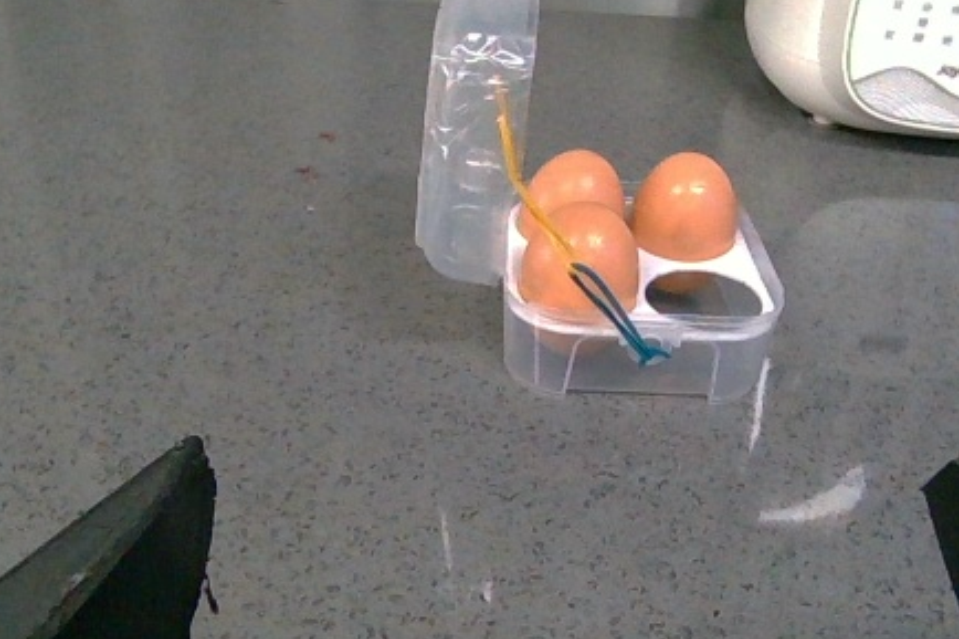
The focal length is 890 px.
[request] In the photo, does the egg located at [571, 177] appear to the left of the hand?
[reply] No
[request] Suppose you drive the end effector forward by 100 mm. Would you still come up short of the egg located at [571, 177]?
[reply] Yes
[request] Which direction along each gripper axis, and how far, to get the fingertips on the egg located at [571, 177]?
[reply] Right 21 mm, down 65 mm, forward 238 mm
